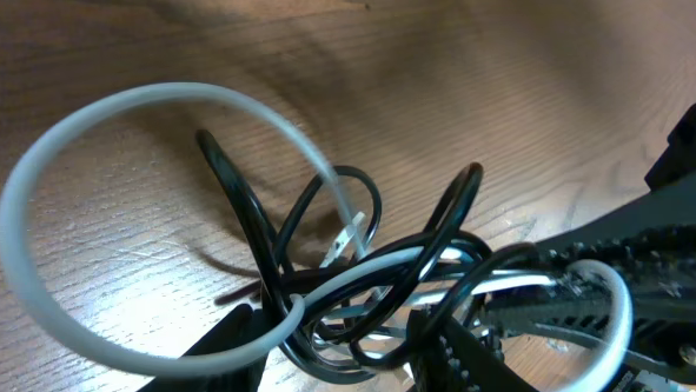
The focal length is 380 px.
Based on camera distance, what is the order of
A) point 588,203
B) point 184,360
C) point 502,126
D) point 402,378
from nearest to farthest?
1. point 184,360
2. point 402,378
3. point 502,126
4. point 588,203

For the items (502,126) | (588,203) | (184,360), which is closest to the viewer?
(184,360)

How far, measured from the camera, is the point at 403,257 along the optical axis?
105 millimetres

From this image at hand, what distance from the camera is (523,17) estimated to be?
290mm

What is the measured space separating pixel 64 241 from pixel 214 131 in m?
0.073

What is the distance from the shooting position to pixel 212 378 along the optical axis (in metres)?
0.064

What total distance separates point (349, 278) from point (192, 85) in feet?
0.377

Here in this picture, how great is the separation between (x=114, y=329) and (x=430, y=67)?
0.219 metres

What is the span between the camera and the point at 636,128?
413mm

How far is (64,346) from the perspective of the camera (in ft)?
0.479

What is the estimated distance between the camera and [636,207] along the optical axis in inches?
4.25

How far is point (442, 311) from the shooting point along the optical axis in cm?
8.9

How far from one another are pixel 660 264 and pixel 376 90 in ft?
0.518

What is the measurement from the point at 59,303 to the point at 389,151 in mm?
173

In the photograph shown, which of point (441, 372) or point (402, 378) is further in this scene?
point (402, 378)

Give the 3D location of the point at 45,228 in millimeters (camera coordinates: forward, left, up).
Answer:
(140, 114, -12)

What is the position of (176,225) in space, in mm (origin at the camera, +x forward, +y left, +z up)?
(166, 75, -13)

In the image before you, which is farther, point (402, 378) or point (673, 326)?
point (402, 378)

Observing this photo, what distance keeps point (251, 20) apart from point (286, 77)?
0.030 meters

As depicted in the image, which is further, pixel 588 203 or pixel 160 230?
pixel 588 203

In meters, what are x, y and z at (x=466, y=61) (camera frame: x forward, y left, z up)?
(0.259, -0.081, 0.091)

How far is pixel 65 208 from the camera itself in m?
0.143

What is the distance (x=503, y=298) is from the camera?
0.380 ft
